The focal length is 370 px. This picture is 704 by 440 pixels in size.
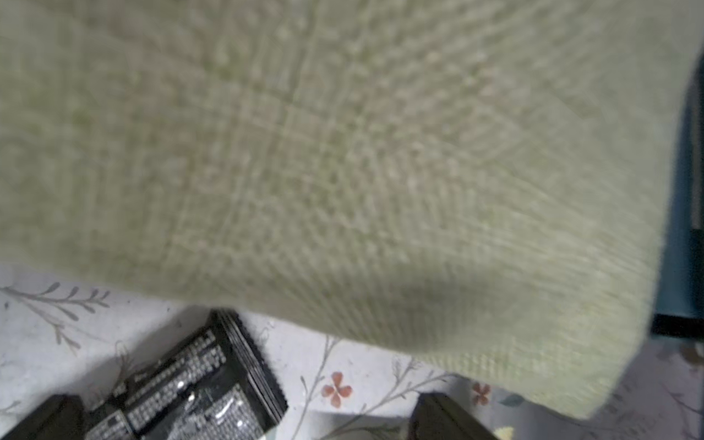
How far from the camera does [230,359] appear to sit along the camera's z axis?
0.132 metres

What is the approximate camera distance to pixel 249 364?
0.455 ft

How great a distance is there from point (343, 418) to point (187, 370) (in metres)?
0.077

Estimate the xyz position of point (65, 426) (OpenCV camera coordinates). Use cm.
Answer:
(-6.9, 4.8, 7.7)

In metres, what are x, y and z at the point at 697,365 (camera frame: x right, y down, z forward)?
(0.215, 0.087, 0.309)

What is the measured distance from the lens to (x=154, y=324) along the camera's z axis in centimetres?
12.8

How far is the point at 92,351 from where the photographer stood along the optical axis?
0.381ft

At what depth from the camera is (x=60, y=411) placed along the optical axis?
0.075 m

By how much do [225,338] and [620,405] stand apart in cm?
24.8

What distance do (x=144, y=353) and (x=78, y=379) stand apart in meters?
0.023

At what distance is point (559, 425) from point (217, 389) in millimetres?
199

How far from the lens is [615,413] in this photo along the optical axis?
0.872 ft

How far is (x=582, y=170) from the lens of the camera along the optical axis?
0.241 ft

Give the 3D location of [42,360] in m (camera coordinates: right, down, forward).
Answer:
(-0.106, 0.047, 0.108)

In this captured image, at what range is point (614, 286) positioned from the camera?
0.339ft

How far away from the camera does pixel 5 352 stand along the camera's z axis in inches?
4.01
